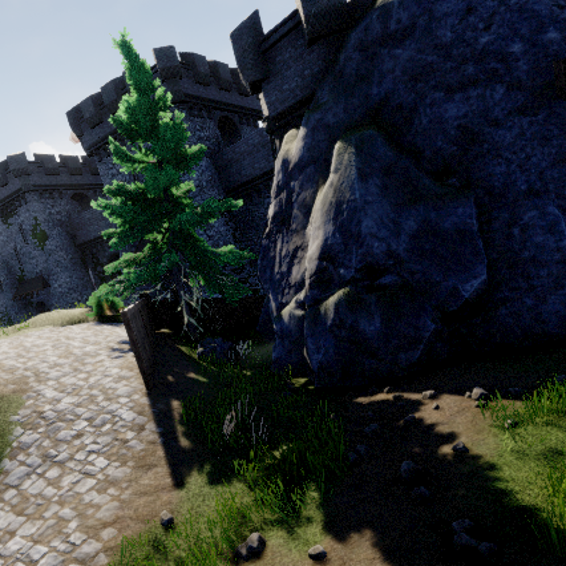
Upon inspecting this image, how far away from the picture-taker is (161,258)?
1448 centimetres

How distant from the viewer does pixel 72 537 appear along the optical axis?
18.6ft

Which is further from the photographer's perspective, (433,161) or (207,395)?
(433,161)

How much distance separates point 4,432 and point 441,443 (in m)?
8.98

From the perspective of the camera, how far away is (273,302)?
13.8 metres

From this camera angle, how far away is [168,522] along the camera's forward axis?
227 inches

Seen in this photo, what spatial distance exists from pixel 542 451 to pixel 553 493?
0.99 meters

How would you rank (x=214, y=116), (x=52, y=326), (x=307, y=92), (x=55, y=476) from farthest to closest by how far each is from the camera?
(x=214, y=116)
(x=52, y=326)
(x=307, y=92)
(x=55, y=476)

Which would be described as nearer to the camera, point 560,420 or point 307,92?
point 560,420

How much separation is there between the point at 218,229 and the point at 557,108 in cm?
2212

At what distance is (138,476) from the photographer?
22.9ft

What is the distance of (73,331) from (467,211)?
564 inches

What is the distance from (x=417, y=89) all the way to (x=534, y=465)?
9868mm

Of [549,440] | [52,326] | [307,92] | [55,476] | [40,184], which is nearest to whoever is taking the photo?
[549,440]

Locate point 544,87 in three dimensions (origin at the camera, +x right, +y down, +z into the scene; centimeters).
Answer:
(605, -446, 1058)

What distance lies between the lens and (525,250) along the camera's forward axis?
9764mm

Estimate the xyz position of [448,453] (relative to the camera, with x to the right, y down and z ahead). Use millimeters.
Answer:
(2413, 2518, 6015)

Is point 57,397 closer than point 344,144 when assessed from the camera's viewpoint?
Yes

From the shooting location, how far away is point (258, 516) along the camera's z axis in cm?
579

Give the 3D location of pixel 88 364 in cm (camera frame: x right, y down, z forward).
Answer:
(-561, 240, 1194)

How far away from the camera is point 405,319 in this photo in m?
9.61

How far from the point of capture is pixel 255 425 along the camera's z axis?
882 cm

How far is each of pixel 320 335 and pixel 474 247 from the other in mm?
4071
